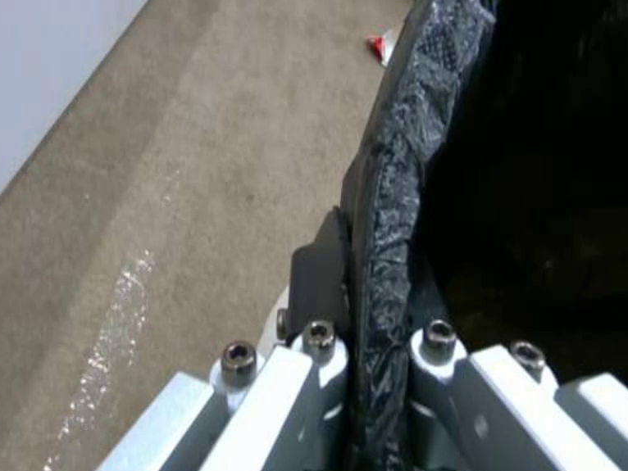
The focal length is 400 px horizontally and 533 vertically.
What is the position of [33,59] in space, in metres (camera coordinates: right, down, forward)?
(-0.402, -0.189, 0.570)

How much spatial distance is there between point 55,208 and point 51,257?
0.236ft

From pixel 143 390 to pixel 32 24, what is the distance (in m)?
0.410

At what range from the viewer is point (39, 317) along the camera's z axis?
0.507 metres

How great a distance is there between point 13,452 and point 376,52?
1.125 meters

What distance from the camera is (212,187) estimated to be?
2.370 feet

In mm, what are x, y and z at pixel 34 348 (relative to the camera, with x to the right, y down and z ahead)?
(-341, 104, 485)

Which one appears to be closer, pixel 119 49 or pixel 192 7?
pixel 119 49

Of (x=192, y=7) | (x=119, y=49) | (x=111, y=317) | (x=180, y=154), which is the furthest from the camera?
(x=192, y=7)

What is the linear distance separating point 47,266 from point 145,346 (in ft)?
0.531

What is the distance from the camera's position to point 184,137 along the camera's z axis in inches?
30.27

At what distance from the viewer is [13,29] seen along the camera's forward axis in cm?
52.0

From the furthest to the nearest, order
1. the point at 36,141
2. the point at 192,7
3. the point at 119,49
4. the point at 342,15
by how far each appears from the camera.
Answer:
1. the point at 342,15
2. the point at 192,7
3. the point at 119,49
4. the point at 36,141

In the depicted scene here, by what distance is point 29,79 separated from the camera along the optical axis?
573mm

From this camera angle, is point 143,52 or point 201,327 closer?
point 201,327

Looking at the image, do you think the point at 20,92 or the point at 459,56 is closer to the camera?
the point at 459,56

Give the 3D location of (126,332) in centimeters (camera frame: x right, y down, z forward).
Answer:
(-24.9, 9.7, 53.1)

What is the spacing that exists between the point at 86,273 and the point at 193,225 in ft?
0.551

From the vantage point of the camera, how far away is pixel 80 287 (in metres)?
0.545

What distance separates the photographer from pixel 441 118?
10.5 centimetres

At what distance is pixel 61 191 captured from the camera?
61.6 centimetres

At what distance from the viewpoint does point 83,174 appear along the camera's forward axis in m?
0.646

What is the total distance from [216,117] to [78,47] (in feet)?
0.839
